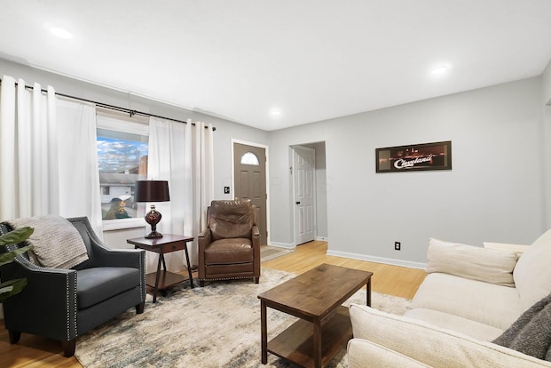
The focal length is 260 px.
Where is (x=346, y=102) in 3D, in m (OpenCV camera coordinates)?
(1.05, -1.20, 3.80)

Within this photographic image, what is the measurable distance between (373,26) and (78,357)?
331cm

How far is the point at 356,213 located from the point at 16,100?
448cm

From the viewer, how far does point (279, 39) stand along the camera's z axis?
220 centimetres

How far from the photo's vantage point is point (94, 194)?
9.75 ft

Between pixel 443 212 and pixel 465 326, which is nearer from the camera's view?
pixel 465 326

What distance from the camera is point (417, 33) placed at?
212 cm

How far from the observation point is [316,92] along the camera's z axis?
3413 mm

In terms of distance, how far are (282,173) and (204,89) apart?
2.52 meters

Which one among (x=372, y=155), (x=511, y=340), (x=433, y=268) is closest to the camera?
(x=511, y=340)

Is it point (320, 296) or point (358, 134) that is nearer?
point (320, 296)

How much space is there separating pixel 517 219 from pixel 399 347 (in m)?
3.53

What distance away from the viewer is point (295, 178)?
17.7ft

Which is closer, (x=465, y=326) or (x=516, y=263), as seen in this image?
(x=465, y=326)

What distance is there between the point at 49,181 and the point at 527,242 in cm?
537

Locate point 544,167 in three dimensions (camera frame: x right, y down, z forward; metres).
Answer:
(3.08, -0.19, 2.93)

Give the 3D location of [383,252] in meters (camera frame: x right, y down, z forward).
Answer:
(1.72, 1.07, 4.07)

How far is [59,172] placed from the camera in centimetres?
276

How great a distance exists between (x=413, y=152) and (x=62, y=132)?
447 cm

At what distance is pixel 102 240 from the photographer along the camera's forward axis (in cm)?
307

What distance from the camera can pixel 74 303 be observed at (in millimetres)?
1878

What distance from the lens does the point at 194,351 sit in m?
1.90

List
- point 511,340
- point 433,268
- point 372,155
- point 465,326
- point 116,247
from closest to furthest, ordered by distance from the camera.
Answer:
point 511,340
point 465,326
point 433,268
point 116,247
point 372,155
